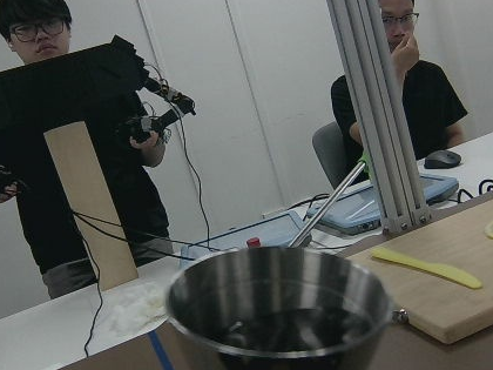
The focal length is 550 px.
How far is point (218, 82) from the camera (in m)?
2.680
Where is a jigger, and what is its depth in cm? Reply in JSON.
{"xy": [267, 364], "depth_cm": 17.8}
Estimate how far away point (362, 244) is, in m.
0.767
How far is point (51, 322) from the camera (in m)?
1.176
